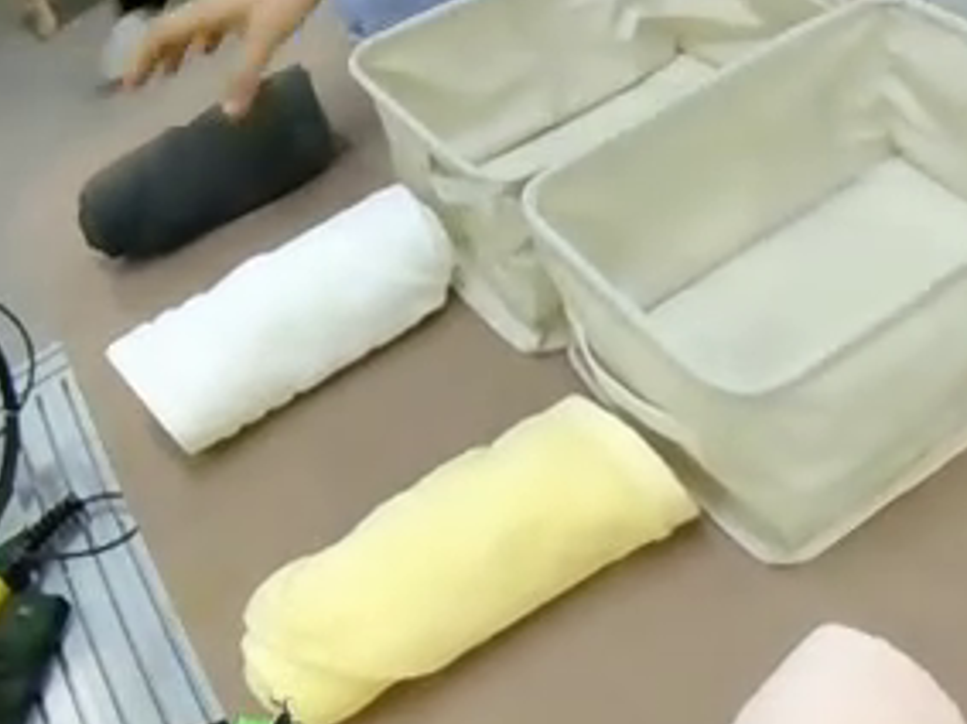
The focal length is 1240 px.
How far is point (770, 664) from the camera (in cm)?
59.4
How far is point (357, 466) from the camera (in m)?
0.734
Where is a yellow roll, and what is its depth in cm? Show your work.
Position in the image: (531, 513)
Opposite edges: (250, 680), (647, 446)
Size in pixels = √((647 − 250)² + (680 − 446)²) = 461 px
Physical size ≈ 23.0 cm
Depth = focal length × physical size / size in pixels = 1240 × 23.0 / 461 = 61.9 cm
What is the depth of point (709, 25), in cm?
91.8
